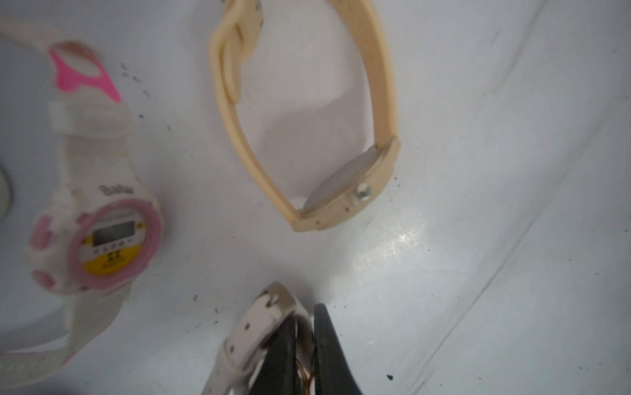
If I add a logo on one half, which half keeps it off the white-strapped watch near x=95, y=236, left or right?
Right.
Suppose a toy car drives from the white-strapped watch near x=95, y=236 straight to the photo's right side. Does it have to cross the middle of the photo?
Yes.
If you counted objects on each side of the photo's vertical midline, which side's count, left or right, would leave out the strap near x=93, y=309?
Right.
